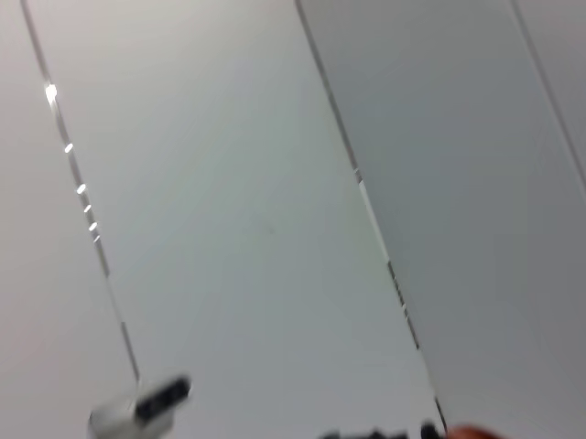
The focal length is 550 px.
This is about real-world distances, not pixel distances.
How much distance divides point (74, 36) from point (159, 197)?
25.0 centimetres

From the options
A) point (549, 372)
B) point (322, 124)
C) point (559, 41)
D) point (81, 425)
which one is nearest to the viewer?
point (559, 41)

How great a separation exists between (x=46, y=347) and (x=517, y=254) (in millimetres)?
591

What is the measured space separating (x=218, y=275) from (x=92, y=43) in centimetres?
36.8

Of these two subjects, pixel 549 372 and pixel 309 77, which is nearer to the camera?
pixel 549 372

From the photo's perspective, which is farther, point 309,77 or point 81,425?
point 309,77

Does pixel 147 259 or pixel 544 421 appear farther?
pixel 147 259

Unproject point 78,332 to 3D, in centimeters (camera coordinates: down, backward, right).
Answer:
(14.7, -73.6, -29.1)

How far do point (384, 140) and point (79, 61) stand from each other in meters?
0.43

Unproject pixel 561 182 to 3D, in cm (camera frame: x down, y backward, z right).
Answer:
(-3.7, -54.0, 25.3)

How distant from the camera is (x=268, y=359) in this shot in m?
0.80

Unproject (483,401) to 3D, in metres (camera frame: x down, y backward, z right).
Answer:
(0.234, -0.722, 0.238)

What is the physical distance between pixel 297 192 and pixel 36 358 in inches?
16.41

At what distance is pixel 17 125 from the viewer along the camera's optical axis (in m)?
0.74

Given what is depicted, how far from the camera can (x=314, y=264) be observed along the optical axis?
0.84 meters

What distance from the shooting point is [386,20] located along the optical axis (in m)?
0.68

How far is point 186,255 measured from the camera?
783mm

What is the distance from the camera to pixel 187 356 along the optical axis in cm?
77.0

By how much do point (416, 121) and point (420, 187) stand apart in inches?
3.39

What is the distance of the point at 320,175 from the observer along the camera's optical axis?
848mm

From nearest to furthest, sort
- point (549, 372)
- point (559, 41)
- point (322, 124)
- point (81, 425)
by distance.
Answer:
point (559, 41) → point (549, 372) → point (81, 425) → point (322, 124)

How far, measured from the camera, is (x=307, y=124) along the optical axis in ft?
2.79

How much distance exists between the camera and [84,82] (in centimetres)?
76.9
